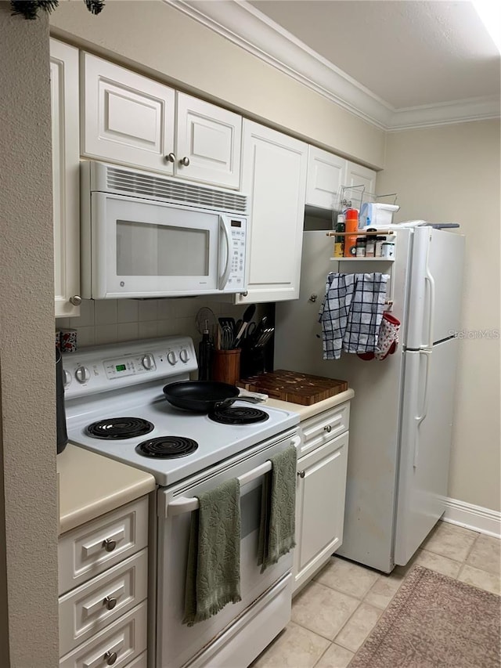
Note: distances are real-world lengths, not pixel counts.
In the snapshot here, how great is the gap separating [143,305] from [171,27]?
104 cm

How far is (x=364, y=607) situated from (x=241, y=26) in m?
2.51

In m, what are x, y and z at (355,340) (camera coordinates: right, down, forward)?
(0.49, 0.03, 2.41)

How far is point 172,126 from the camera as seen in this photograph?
1.82 meters

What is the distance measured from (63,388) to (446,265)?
6.55 ft

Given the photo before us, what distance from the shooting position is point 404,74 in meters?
2.49

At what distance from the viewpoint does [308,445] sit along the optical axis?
7.47 feet

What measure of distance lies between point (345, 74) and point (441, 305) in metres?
1.22

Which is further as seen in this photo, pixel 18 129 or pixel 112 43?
pixel 112 43

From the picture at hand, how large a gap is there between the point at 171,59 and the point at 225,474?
1.38 m

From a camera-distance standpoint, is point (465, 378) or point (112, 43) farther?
point (465, 378)

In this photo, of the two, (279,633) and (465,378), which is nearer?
(279,633)

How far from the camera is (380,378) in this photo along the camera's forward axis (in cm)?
258

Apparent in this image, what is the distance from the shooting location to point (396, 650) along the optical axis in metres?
2.15

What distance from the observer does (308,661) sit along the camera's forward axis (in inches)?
81.8

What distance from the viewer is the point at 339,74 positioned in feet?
8.00

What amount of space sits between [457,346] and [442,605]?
1388mm

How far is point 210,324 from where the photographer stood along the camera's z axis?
99.8 inches

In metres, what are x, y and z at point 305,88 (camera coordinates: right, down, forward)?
(0.25, -1.12, 2.38)

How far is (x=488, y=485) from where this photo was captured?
121 inches

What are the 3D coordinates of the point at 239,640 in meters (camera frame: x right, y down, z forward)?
(-0.04, 1.11, 1.89)

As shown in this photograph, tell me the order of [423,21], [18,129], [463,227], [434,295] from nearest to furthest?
[18,129], [423,21], [434,295], [463,227]

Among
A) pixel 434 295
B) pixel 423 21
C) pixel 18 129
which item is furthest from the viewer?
pixel 434 295
